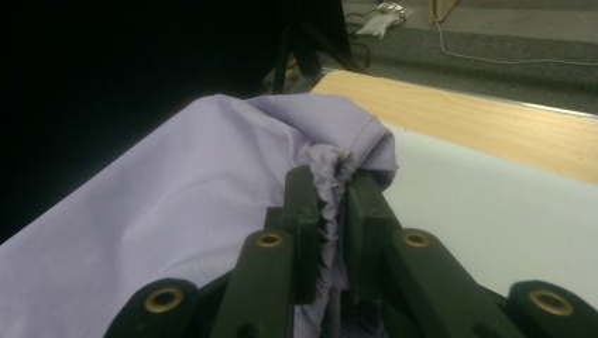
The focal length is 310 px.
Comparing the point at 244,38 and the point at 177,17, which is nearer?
the point at 177,17

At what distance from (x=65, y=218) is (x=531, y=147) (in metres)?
0.43

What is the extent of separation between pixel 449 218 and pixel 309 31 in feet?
4.26

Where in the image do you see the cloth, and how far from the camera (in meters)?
(189,211), 0.163 meters

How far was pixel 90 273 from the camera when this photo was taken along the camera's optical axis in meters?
0.15

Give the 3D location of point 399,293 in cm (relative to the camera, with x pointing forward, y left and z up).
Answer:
(6.4, -2.1, -2.6)

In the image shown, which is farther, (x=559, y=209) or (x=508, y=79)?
(x=508, y=79)

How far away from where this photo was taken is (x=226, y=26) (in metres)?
1.23

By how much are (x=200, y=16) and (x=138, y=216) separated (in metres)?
1.15

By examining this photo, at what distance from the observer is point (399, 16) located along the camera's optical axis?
1.68m

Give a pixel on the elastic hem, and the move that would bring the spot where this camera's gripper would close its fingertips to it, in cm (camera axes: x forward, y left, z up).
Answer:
[330,185], offset (-2.2, -0.1, 0.2)

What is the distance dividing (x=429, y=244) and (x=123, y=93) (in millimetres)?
1187

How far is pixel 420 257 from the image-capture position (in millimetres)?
63

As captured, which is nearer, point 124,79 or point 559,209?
point 559,209

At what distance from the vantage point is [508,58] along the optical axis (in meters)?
1.29

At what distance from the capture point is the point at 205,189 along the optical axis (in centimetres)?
16.8

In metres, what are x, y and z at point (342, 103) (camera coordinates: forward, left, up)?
(0.123, -0.017, 0.026)

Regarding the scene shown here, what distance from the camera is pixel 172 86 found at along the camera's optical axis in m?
1.18

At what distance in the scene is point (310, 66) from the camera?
5.189 ft
